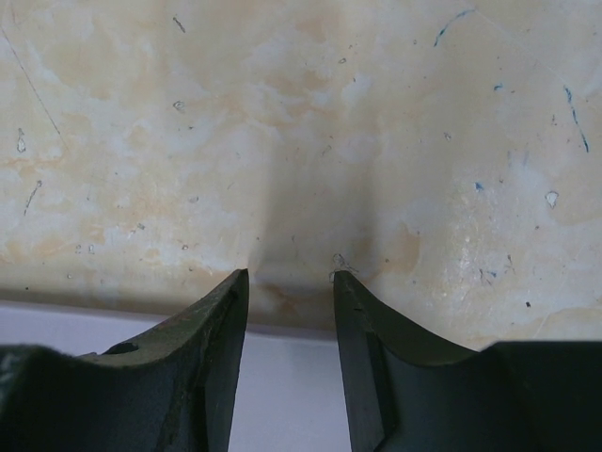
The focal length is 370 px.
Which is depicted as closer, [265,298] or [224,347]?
[224,347]

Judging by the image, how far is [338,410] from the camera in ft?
0.525

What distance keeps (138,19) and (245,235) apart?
9.7 centimetres

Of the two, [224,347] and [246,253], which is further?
[246,253]

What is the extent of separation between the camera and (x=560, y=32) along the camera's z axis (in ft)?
0.409

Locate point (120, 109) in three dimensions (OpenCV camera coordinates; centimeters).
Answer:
(-7.6, -5.0, 15.5)

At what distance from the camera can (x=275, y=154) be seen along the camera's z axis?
14.8 cm

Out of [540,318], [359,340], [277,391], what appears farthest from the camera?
[277,391]

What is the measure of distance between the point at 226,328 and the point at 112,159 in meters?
0.102

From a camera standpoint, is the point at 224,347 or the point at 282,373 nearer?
the point at 224,347

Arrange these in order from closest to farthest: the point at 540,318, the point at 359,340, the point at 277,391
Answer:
the point at 359,340 < the point at 540,318 < the point at 277,391

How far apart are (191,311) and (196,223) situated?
66 millimetres

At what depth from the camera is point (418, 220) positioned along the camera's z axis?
0.143 meters

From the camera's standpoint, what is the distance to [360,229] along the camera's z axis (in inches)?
5.79

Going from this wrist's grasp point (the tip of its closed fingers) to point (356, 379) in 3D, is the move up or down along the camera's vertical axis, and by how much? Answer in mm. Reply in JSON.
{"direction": "down", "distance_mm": 20}

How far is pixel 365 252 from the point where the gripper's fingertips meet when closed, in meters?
0.031

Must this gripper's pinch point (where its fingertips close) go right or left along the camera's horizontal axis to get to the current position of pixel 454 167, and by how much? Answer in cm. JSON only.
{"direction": "right", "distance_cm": 6.1}

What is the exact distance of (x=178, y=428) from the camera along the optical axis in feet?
0.207

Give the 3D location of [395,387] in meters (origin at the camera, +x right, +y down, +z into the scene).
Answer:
(0.016, 0.026, 0.061)

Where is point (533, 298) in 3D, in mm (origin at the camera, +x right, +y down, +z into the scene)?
(90, 27, 141)

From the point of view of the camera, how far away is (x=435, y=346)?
74 mm

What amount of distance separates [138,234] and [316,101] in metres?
0.096

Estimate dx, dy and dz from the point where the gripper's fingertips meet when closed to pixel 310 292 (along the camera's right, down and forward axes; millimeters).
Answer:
(8, 6, 6)

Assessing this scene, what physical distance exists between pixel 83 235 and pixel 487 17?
18.7 centimetres

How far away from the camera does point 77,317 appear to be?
17.4cm

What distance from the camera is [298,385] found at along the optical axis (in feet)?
0.529

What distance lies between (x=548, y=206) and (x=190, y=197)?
14.0cm
